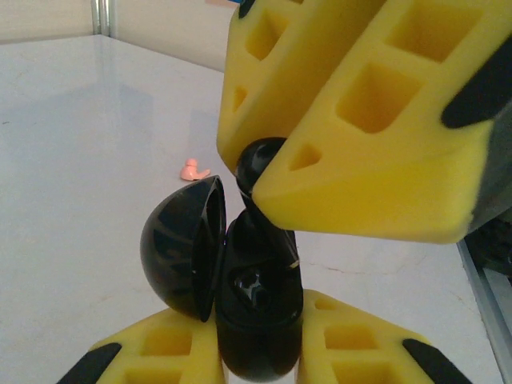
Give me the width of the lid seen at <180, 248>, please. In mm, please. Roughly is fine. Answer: about 21 mm
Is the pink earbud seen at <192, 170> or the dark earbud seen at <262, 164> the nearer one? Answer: the dark earbud
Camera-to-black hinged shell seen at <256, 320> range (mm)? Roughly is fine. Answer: about 66 mm
